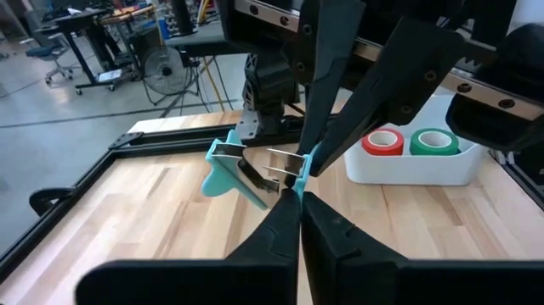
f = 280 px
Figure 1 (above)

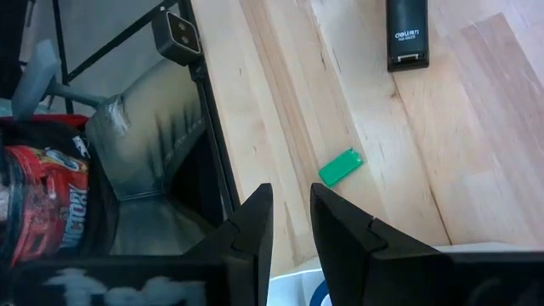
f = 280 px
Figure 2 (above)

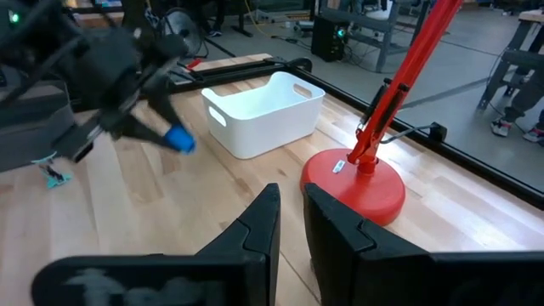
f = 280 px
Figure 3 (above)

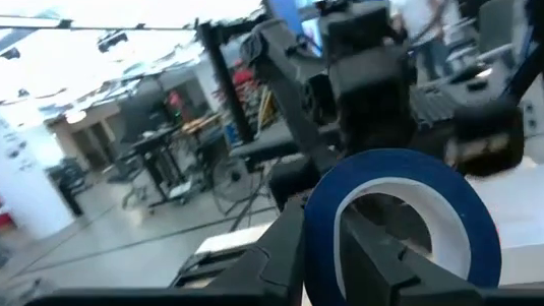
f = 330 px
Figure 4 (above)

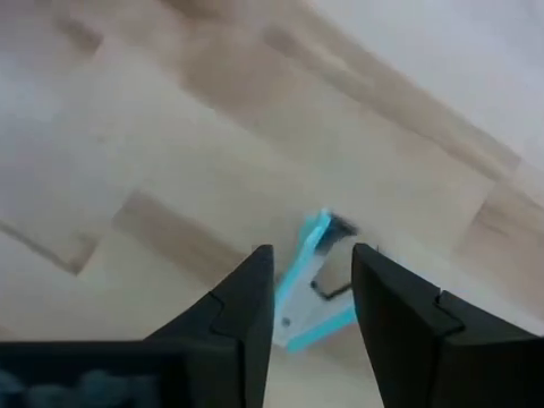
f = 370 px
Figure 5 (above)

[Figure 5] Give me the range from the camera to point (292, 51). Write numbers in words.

sixteen centimetres

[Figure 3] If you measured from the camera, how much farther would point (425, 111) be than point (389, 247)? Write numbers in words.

two hundred forty-eight centimetres

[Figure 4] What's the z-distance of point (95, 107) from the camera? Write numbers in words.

four hundred fifty-five centimetres

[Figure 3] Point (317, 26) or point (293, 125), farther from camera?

point (317, 26)

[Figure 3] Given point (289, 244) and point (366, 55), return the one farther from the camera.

point (366, 55)

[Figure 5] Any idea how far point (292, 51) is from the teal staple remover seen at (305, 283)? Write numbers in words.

ten centimetres

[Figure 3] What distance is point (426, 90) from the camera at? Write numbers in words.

two hundred ninety-six centimetres

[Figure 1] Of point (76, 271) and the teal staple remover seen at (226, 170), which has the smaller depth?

the teal staple remover seen at (226, 170)

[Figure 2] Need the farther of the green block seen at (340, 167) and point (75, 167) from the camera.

point (75, 167)

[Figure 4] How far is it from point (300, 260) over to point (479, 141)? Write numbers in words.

twenty-one centimetres

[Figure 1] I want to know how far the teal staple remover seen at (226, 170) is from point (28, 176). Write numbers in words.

two hundred ninety-four centimetres

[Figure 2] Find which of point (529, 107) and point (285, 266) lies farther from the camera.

point (285, 266)

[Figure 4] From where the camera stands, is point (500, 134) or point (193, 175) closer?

point (500, 134)

